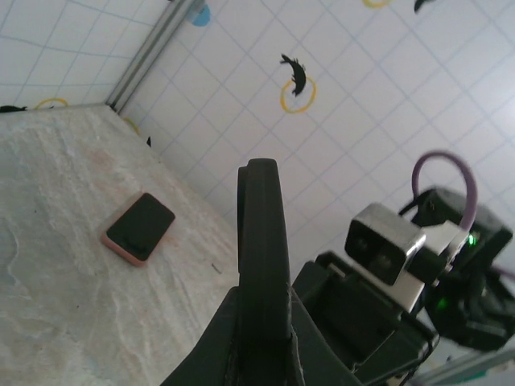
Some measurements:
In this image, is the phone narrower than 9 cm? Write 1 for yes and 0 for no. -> 1
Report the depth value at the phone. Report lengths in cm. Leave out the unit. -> 47.7
